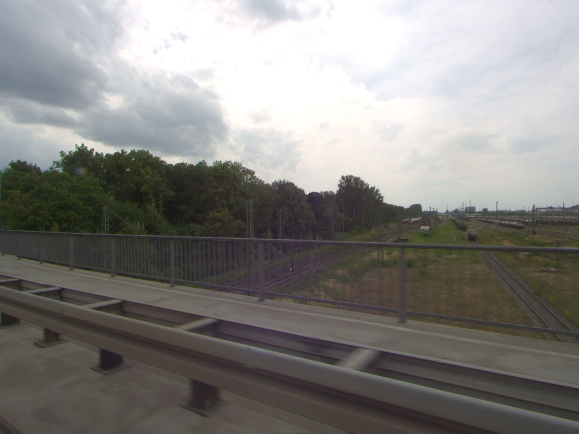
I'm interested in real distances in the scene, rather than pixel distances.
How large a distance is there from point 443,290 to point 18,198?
196 ft

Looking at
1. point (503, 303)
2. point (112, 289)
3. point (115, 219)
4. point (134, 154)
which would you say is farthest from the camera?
point (134, 154)

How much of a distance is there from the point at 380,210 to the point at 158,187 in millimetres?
46298

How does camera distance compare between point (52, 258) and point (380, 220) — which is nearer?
point (52, 258)

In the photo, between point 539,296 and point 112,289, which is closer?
point 112,289

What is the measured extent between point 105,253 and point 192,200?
73.1m

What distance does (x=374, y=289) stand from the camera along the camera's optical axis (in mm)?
46073

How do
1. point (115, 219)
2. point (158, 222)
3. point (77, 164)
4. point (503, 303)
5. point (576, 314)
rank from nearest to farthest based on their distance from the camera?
point (576, 314)
point (503, 303)
point (115, 219)
point (158, 222)
point (77, 164)

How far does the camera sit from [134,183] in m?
74.2

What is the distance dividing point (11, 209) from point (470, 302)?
203 feet

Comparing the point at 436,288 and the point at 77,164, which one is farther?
the point at 77,164

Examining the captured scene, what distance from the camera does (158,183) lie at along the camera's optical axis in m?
76.2

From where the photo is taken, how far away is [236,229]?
6411 centimetres

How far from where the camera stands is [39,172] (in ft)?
188

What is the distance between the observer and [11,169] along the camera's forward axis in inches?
2380

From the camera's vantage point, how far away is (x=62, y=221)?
51750 millimetres

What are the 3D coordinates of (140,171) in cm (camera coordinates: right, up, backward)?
(-3248, 947, -7881)

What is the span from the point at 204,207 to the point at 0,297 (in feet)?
249

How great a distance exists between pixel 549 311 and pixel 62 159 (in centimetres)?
8422

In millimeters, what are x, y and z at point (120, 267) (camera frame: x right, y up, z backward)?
(-3989, -1140, -8507)

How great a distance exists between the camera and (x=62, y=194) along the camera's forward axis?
5308 centimetres

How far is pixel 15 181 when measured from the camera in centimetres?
5666

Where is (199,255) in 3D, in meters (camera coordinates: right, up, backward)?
(-1.66, -0.69, -6.63)
